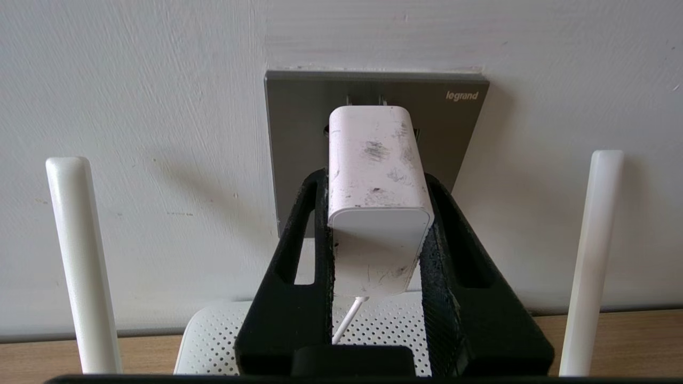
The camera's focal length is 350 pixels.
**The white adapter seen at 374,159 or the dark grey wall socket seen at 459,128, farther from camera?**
The dark grey wall socket

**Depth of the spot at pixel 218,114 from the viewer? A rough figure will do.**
Approx. 14 centimeters

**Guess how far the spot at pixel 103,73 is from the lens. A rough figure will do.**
Approx. 13 centimeters

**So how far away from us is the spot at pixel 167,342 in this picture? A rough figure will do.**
Approx. 24 centimeters

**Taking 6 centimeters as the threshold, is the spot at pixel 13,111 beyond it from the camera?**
Yes

